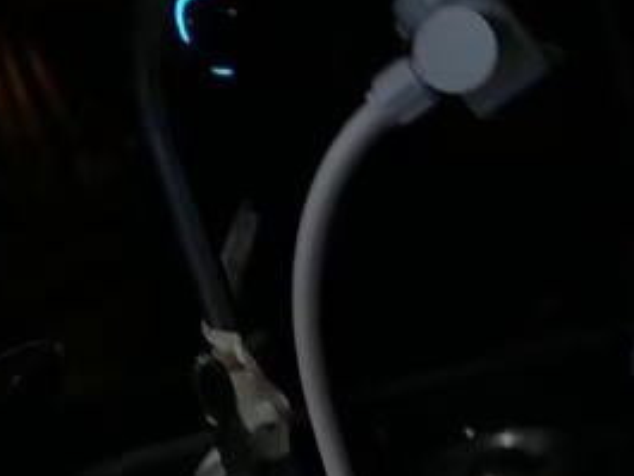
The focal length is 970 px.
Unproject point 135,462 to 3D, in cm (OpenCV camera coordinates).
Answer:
(-10.2, 12.4, 53.8)

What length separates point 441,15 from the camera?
28.6cm

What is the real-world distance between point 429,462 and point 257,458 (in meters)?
0.108

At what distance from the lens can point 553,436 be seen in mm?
498

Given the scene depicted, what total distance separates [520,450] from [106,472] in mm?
225

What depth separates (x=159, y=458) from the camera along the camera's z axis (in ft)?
1.751

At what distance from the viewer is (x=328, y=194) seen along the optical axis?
14.63 inches

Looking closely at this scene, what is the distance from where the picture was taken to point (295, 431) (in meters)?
0.457

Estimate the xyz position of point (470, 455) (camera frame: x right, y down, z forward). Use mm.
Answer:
(78, 111, 506)

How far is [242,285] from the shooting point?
492 mm

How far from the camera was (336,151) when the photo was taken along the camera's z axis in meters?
0.362

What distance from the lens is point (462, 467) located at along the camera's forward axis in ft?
1.640

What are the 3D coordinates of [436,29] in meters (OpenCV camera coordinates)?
(0.034, -0.061, 0.287)

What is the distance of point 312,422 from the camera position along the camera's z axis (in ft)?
1.385
